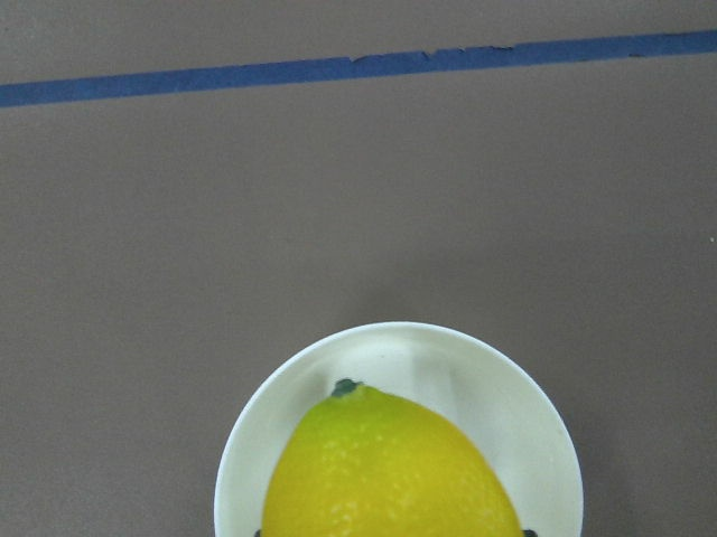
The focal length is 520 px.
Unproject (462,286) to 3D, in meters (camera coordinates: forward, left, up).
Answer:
(0.218, -0.044, -0.007)

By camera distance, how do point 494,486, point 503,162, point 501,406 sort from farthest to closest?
point 503,162
point 501,406
point 494,486

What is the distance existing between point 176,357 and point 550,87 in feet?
0.639

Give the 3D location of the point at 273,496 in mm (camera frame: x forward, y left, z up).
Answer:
(175, 28, -76)

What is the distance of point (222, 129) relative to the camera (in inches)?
8.70

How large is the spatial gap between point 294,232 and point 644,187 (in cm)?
14.9

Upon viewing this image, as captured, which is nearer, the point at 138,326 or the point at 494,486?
the point at 494,486

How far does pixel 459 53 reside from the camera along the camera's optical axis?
0.221 meters

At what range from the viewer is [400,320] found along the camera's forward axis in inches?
8.59

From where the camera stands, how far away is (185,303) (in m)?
0.220

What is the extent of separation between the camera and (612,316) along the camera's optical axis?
0.713 feet

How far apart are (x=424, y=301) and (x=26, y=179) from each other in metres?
0.177

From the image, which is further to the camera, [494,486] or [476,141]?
[476,141]

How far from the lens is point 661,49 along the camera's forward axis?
0.219 m

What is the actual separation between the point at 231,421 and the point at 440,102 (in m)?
0.161

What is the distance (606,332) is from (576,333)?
0.013 meters

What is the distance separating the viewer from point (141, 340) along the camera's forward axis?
220 mm

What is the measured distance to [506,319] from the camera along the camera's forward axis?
21.8 centimetres

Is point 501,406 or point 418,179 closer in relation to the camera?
point 501,406

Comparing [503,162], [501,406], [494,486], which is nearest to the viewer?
[494,486]

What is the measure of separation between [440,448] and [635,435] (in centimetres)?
10.1

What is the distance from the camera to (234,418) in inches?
8.60

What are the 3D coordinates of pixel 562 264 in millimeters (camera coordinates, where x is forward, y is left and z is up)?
(218, -86, 3)
